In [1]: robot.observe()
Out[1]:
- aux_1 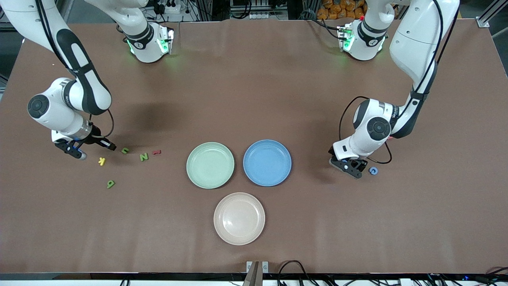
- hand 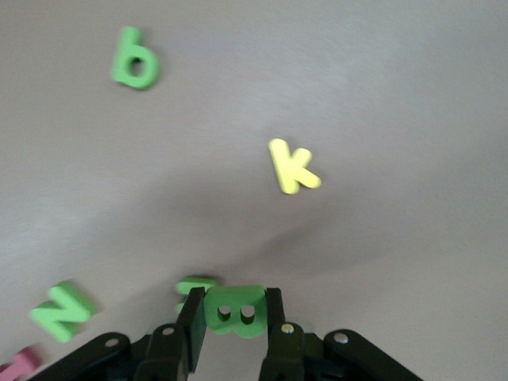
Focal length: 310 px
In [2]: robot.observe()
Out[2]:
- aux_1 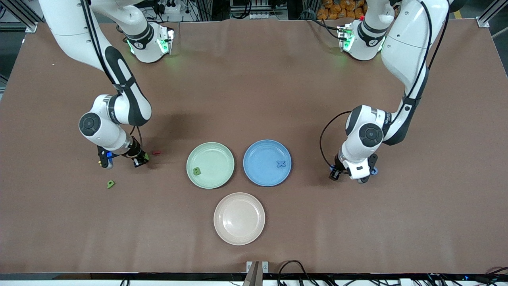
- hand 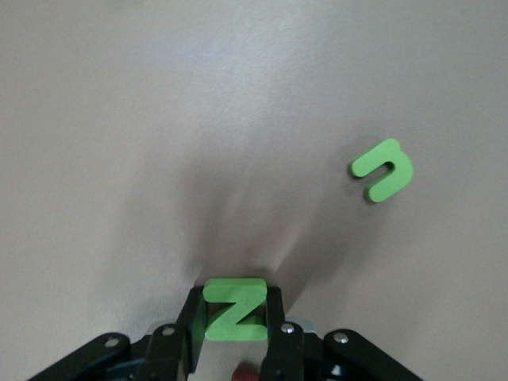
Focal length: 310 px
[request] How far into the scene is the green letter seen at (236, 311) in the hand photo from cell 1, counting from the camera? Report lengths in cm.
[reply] 14.9 cm
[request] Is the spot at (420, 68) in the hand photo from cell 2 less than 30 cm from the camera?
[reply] yes
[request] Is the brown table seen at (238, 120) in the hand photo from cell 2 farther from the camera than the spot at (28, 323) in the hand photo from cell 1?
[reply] no
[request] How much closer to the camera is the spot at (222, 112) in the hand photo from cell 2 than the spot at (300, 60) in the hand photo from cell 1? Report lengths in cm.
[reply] 3.3 cm
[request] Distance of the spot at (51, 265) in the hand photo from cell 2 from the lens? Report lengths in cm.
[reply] 15.4 cm
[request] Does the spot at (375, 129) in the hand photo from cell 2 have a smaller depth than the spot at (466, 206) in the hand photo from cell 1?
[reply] yes
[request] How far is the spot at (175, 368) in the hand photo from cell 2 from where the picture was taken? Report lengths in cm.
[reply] 8.9 cm
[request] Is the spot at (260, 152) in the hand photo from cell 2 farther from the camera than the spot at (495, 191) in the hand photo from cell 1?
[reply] no
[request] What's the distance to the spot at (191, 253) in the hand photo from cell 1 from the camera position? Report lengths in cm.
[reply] 19.4 cm
